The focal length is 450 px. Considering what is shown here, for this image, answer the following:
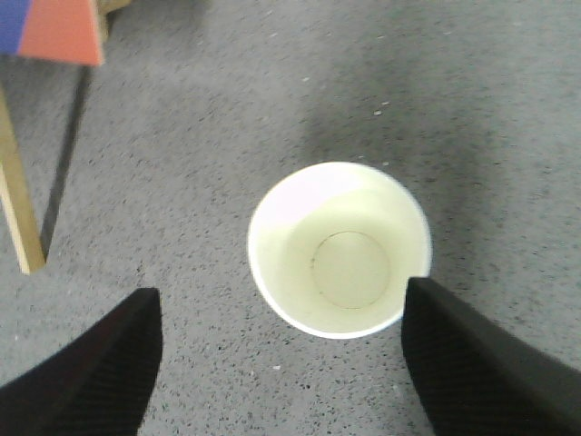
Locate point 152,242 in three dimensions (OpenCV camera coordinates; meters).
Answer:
(-0.107, 0.035, 0.374)

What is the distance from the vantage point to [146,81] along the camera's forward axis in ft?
1.385

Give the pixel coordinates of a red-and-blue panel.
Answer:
(54, 32)

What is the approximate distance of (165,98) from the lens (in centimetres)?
41.3

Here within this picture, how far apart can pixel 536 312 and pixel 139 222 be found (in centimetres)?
30.7

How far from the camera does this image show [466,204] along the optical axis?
0.334 meters

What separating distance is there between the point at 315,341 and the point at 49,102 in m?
0.334

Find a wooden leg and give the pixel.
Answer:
(20, 191)

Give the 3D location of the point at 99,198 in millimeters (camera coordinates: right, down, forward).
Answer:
(-160, -2, 396)

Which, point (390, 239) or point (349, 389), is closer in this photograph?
point (390, 239)

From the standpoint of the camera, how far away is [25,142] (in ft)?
1.402

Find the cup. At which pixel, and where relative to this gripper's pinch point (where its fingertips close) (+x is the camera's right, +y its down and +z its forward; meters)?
(340, 250), offset (0.045, 0.008, 0.222)

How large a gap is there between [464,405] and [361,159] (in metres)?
0.284

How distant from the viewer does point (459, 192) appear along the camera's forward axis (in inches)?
13.31

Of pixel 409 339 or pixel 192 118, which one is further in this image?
pixel 192 118

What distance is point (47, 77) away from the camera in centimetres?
44.5

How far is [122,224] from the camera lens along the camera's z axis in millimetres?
385

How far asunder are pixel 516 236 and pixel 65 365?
1.041 ft

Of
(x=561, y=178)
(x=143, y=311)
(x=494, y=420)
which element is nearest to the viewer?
(x=494, y=420)

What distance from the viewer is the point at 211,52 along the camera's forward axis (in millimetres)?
419
